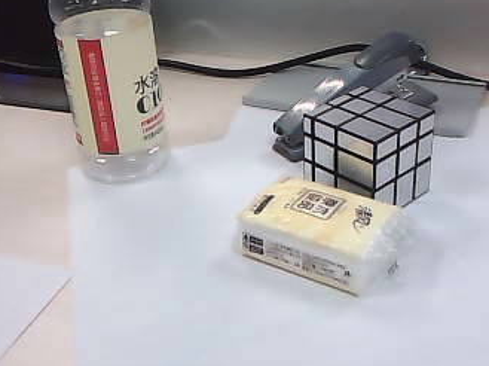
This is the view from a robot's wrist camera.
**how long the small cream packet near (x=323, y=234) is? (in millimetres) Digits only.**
86

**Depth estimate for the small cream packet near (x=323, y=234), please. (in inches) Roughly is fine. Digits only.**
14

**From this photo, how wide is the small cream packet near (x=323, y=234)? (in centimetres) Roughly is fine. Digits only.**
5

